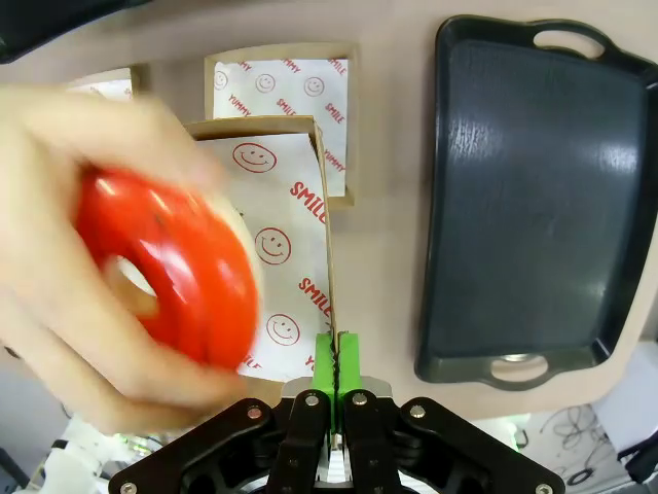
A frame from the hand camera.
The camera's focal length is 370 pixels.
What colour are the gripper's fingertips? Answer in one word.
Green
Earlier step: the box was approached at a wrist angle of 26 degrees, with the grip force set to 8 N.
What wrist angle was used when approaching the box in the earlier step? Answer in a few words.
26 degrees
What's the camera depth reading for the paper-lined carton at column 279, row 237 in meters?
0.146 metres
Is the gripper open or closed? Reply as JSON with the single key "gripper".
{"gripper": "closed"}
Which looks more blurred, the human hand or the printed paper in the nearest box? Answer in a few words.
The human hand
